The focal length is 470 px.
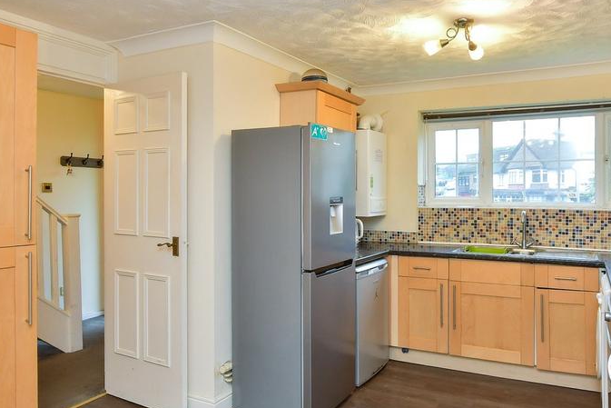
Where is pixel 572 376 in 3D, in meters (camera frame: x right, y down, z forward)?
(1.92, 1.24, 3.13)

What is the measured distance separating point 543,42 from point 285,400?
2797 mm

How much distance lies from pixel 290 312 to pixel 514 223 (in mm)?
2158

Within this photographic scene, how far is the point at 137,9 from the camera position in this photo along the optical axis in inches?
105

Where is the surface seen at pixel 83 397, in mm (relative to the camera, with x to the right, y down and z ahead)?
(-1453, 1291, 3350)

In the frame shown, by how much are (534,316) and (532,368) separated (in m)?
0.41

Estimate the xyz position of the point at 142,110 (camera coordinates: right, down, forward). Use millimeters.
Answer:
(-1014, -597, 3121)

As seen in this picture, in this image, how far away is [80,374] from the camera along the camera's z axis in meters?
3.76

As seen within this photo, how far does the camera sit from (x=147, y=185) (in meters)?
3.11

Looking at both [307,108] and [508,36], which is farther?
[307,108]

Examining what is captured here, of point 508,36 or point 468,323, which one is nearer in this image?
point 508,36

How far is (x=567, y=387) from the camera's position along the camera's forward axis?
3.15 meters

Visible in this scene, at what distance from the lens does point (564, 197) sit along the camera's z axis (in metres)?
3.64

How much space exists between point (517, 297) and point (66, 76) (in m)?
3.40

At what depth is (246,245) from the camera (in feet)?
9.75

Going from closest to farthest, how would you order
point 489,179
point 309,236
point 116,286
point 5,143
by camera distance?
point 5,143 → point 309,236 → point 116,286 → point 489,179

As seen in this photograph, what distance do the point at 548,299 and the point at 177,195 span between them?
2.61 meters

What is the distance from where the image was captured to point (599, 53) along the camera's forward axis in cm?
307

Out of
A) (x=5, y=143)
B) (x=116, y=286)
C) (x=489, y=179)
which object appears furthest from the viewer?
(x=489, y=179)

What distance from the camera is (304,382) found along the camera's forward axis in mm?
2763

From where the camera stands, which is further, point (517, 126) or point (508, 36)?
point (517, 126)

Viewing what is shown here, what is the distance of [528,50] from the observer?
3.06 metres

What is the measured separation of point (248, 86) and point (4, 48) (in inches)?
52.8
